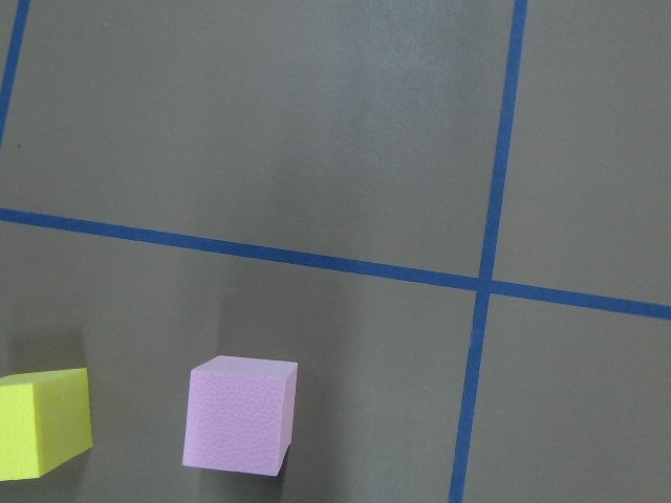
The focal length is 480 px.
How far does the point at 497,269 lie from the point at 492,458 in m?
0.14

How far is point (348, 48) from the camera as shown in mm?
380

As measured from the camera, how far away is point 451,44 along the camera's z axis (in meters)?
0.38

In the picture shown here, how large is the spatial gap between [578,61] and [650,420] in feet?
0.90

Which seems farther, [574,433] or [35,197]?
[35,197]

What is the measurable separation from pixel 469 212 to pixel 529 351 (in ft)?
0.37

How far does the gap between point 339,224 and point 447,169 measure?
93mm

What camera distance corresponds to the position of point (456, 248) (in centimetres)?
36.6

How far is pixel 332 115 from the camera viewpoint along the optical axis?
0.38 metres

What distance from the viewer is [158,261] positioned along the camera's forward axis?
0.38m

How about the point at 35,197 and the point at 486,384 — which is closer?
the point at 486,384

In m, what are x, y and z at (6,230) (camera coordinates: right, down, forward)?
(-0.263, -0.016, 0.385)

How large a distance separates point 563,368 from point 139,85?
39.4cm

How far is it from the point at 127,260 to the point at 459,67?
299 millimetres

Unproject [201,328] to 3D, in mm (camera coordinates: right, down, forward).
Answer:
(-103, 61, 373)

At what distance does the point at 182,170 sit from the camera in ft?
1.25

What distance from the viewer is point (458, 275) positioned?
0.36 meters

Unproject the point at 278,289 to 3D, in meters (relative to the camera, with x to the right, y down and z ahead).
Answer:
(-0.044, 0.031, 0.372)

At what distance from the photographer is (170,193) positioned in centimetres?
38.0

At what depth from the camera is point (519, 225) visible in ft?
1.20
